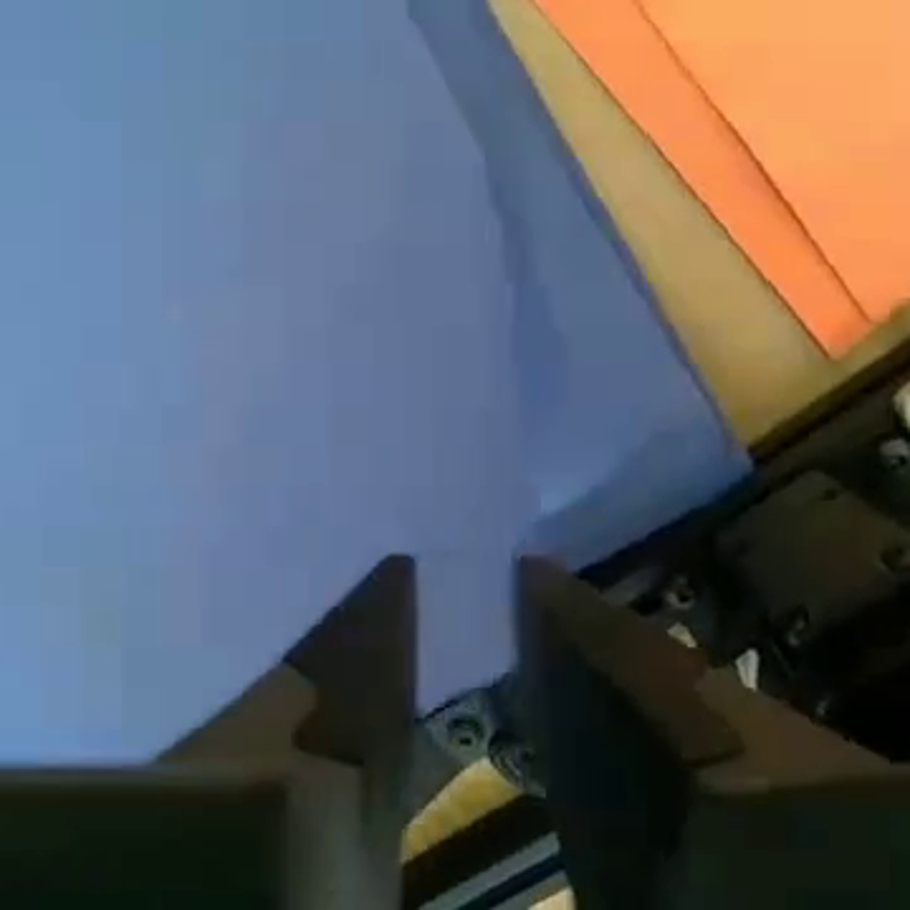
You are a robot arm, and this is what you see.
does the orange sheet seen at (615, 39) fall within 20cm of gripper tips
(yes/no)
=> yes
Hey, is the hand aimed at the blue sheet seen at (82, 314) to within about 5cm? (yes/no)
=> no
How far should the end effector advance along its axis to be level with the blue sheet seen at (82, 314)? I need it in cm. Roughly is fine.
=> 10cm more.
